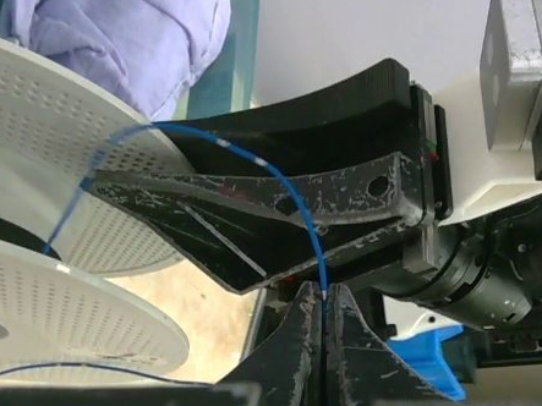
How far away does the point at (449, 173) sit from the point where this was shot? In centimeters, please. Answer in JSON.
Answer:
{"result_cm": 19.4}
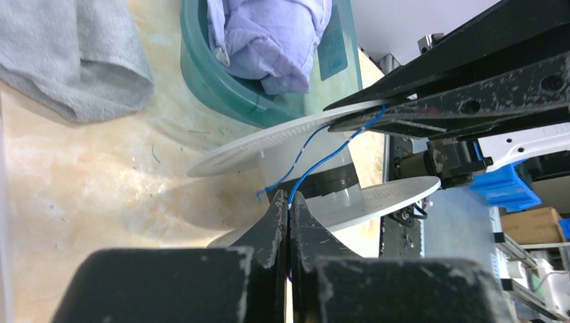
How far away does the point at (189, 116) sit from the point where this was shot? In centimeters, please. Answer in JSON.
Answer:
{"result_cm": 31.3}
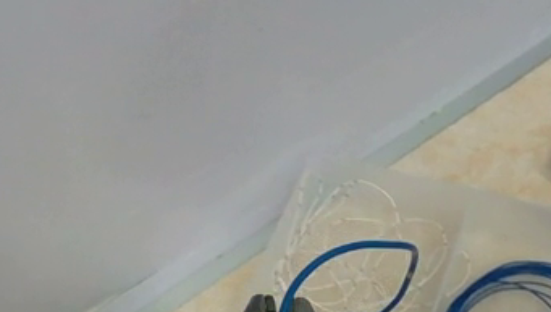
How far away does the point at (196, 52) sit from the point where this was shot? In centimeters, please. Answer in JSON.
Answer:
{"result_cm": 50.7}
